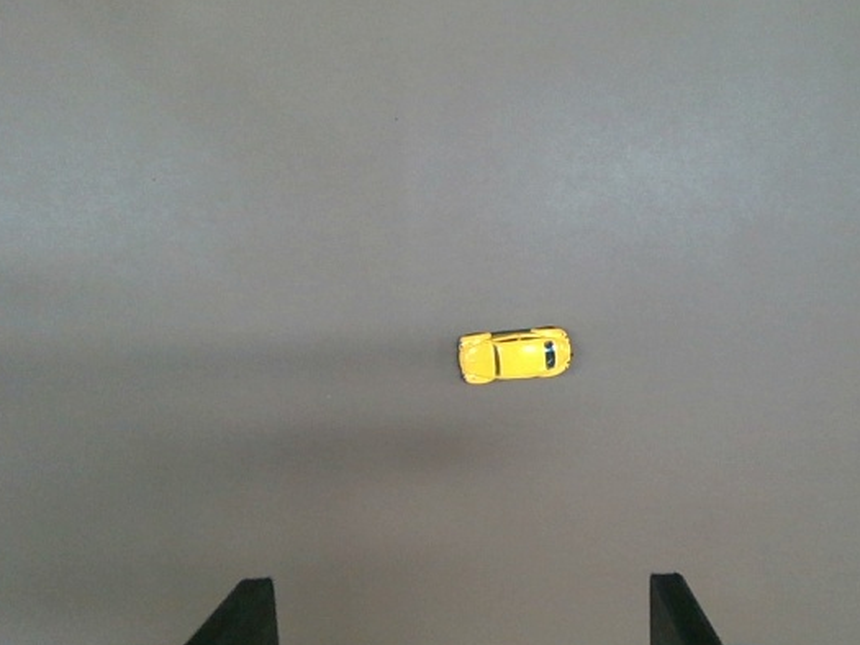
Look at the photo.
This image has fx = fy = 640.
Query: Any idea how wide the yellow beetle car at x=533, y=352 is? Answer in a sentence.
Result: Measured across, the yellow beetle car at x=533, y=352 comes to 4.4 centimetres.
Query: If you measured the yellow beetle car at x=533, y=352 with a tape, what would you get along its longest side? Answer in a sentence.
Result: The longest measurement of the yellow beetle car at x=533, y=352 is around 10.6 centimetres.
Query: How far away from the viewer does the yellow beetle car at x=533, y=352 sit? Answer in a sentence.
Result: Relative to the camera, the yellow beetle car at x=533, y=352 sits at a depth of 58.2 centimetres.
